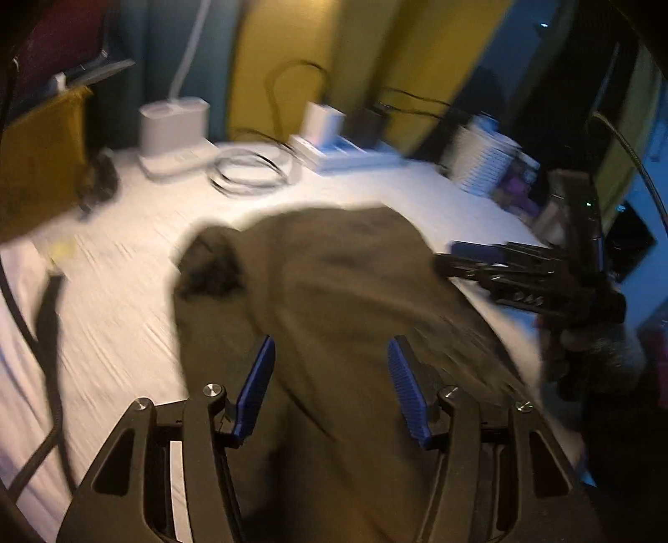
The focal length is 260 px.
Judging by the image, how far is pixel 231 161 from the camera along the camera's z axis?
0.290 m

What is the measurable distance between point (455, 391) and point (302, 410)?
0.097 metres

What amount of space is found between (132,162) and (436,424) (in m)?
0.396

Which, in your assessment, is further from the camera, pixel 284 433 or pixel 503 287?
pixel 503 287

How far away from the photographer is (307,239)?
0.203 m

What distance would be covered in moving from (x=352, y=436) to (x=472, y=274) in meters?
0.150

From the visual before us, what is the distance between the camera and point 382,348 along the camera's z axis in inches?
6.51

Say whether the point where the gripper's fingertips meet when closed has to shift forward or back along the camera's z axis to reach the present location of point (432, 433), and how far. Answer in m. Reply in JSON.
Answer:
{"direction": "back", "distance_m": 0.069}

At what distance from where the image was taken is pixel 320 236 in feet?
0.685

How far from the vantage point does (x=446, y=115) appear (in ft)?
1.241

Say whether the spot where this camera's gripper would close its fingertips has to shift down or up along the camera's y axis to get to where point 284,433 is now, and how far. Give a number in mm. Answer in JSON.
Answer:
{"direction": "down", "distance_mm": 55}

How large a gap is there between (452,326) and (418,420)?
0.141 m

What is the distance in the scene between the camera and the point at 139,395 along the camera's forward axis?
113 millimetres

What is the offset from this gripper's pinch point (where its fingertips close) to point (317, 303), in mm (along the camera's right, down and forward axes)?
(-10, -17, 41)

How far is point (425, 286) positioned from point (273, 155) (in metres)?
0.268

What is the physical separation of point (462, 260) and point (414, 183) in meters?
0.248

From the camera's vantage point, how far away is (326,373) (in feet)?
0.497

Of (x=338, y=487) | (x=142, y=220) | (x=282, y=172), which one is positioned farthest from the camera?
(x=282, y=172)

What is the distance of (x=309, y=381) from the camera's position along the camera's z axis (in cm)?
14.8

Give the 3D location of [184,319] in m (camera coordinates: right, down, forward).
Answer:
(-0.093, 0.027, 0.141)

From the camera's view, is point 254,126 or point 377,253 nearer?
point 377,253

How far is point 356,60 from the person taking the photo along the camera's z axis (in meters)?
0.272

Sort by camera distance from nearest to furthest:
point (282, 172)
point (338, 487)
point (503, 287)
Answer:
point (338, 487) → point (503, 287) → point (282, 172)

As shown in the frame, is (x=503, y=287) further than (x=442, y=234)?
No

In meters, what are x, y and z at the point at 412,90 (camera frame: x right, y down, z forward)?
(0.133, -0.311, 0.332)

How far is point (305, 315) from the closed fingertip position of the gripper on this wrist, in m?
0.041

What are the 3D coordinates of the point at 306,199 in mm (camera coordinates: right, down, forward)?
(-30, -88, 283)
